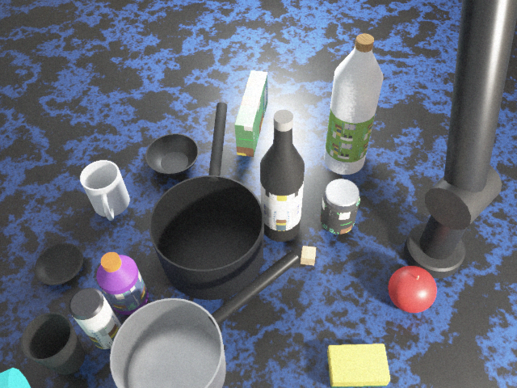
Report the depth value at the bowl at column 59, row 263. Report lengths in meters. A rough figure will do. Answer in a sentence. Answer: Looking through the camera, the bowl at column 59, row 263 is about 0.95 m away.
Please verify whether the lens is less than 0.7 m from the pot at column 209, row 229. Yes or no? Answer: No.
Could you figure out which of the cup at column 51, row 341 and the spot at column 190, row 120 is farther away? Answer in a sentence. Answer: Comparing the cup at column 51, row 341 with the spot at column 190, row 120, the object at greater depth is the spot at column 190, row 120.
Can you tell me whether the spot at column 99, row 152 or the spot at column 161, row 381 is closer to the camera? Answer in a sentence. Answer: Of the two, the spot at column 99, row 152 and the spot at column 161, row 381, the one nearest the camera is the spot at column 161, row 381.
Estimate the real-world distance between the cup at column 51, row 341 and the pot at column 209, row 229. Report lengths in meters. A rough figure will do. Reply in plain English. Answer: Straight-line distance, the cup at column 51, row 341 to the pot at column 209, row 229: 0.34 m.
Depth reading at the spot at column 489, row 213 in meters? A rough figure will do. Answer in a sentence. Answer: The distance between the lens and the spot at column 489, row 213 is 1.01 m.
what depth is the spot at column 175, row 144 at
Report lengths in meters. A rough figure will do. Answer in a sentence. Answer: The photo places the spot at column 175, row 144 at a depth of 1.12 m.
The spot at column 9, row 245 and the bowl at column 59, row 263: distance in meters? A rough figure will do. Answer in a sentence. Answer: The spot at column 9, row 245 and the bowl at column 59, row 263 are 0.12 m apart.
